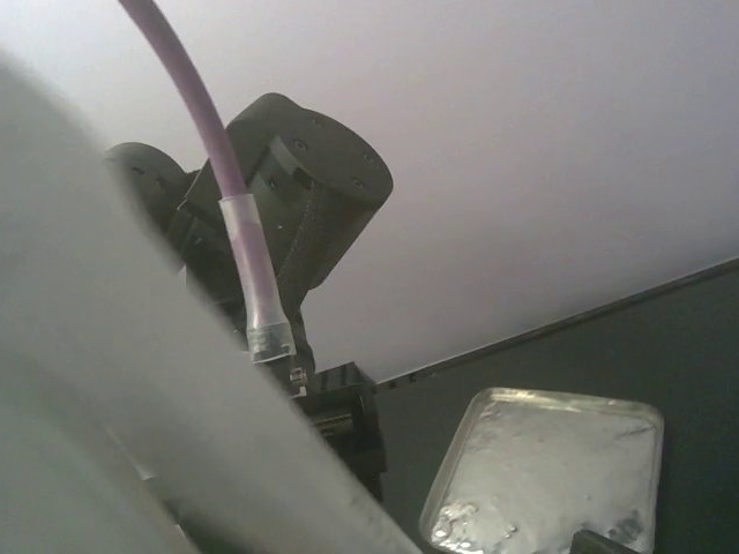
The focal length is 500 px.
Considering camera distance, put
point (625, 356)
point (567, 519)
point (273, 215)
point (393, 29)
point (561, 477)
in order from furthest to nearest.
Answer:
point (625, 356), point (393, 29), point (561, 477), point (567, 519), point (273, 215)

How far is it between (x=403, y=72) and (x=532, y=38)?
0.441 feet

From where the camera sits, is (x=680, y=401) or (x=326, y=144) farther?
(x=680, y=401)

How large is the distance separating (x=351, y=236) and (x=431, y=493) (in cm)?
37.1

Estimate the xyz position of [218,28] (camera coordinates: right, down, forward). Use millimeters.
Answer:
(-151, -249, 495)

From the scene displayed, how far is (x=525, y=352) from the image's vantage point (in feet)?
1.965

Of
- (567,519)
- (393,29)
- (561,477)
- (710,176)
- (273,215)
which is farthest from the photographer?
(710,176)

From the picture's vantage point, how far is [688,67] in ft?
1.741

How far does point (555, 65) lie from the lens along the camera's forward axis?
20.66 inches

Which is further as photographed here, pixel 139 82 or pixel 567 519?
pixel 139 82

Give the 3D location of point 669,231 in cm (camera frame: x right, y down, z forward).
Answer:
(37.2, -5.7, 62.6)

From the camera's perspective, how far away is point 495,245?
62.8 cm

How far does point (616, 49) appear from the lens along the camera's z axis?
20.44 inches

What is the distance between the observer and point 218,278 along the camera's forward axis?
20.2 cm

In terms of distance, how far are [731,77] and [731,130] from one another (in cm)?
6.0

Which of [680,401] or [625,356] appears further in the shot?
[625,356]

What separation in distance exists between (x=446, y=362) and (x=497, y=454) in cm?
16.2

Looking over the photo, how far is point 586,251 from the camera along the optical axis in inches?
25.03

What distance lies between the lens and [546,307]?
2.220ft

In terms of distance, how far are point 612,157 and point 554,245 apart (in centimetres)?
12.0

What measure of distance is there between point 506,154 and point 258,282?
0.485 m

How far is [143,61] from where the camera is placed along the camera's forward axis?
516 mm

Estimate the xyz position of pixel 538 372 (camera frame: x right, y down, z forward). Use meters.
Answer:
(0.190, 0.107, 0.566)
